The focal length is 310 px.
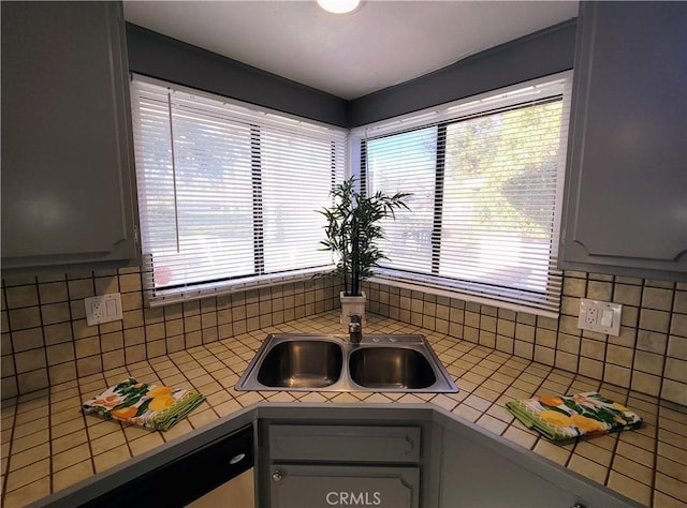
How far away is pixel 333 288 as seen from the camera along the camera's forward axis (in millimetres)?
2076

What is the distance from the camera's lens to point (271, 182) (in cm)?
173

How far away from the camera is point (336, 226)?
170 cm

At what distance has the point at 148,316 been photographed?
1.37m

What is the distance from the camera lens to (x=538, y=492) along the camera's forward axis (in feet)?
2.76

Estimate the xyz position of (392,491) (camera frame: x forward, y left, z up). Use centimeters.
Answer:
(110, -17, -85)

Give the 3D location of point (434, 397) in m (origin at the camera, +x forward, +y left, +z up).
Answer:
(1.11, -0.33, -0.52)

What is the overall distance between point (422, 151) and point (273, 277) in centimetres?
110

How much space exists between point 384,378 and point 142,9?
1858 millimetres

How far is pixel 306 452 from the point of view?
1.08 m

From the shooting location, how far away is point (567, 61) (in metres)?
1.21

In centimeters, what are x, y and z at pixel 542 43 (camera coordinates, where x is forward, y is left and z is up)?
(126, -81, 86)

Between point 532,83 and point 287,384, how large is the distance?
1781 mm

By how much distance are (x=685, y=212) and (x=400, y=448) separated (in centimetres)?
106

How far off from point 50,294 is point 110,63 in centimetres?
84

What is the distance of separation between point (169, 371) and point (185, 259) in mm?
489

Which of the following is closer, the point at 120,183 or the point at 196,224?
the point at 120,183

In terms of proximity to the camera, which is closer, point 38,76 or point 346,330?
point 38,76

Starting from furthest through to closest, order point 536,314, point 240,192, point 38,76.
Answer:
point 240,192 > point 536,314 > point 38,76

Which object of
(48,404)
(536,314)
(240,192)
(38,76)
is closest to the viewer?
(38,76)

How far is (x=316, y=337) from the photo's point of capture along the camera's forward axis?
5.40 ft

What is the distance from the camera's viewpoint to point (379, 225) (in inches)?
74.6

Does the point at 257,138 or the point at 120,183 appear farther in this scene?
the point at 257,138
